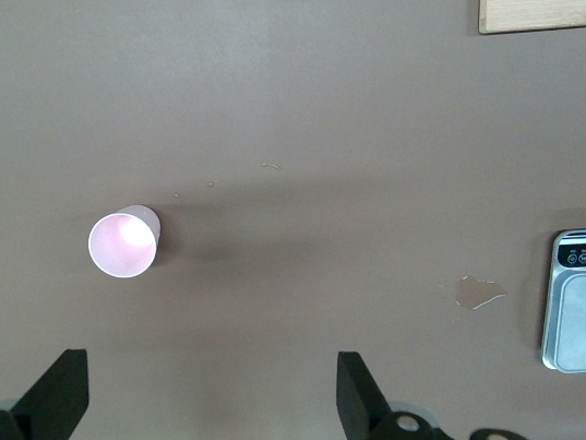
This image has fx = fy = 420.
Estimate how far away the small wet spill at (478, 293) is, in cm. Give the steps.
True size: about 6.9 cm
Opposite edges: (456, 293), (505, 293)
Apparent size = 505 - 456 = 49 px
Depth = focal length * true size / apparent size = 420 * 6.9 / 49 = 59.1 cm
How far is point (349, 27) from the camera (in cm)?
50.0
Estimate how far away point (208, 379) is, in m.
0.609
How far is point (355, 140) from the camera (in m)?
0.531
